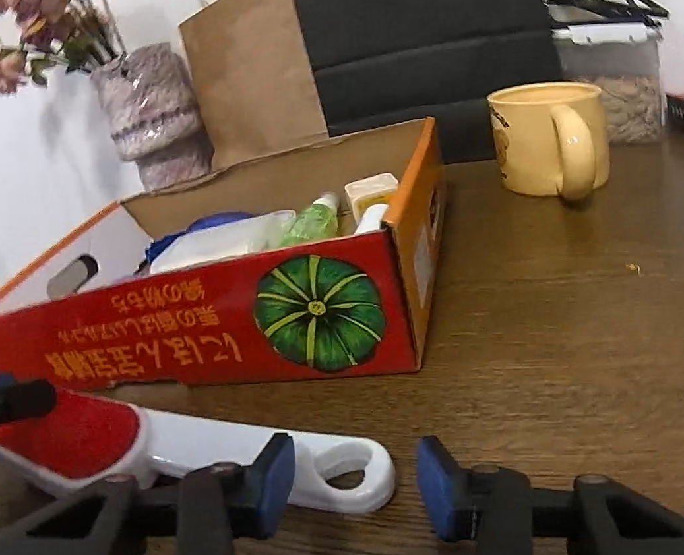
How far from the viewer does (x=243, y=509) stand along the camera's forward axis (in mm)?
85

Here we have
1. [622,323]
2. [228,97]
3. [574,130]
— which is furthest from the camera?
[228,97]

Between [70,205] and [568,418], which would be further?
[70,205]

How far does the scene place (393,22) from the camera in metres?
0.446

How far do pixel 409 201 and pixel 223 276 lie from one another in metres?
0.087

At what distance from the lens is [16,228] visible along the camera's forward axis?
3.421 feet

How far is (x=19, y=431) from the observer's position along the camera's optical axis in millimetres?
207

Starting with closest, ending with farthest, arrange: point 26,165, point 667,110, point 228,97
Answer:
point 667,110, point 228,97, point 26,165

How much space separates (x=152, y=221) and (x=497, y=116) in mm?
343

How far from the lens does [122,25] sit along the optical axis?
2.168 feet

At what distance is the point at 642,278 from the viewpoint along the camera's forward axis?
0.743 feet

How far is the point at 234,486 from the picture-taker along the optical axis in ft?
0.298

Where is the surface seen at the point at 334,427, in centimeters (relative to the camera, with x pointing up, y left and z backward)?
(-6.2, 0.3, -19.9)

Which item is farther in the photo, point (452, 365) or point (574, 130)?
point (574, 130)

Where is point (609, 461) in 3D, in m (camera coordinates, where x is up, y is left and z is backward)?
(-0.061, -0.092, -0.142)

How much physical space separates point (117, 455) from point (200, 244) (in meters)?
0.181

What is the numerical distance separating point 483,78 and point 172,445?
16.61 inches

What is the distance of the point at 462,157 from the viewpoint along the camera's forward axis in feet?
1.595

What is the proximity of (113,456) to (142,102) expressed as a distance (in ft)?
1.798

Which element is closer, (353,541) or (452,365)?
(353,541)

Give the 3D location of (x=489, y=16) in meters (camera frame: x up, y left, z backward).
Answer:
(0.253, -0.136, -0.407)

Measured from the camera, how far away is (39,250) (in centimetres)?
104.9

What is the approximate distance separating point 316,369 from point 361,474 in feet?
0.226
